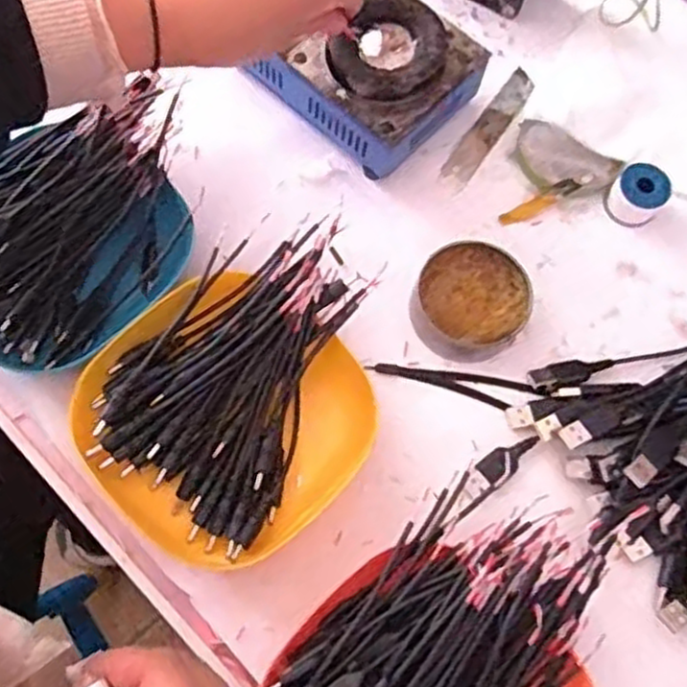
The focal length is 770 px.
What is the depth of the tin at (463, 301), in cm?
43.7
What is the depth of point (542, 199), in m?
0.460
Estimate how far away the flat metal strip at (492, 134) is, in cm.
49.0
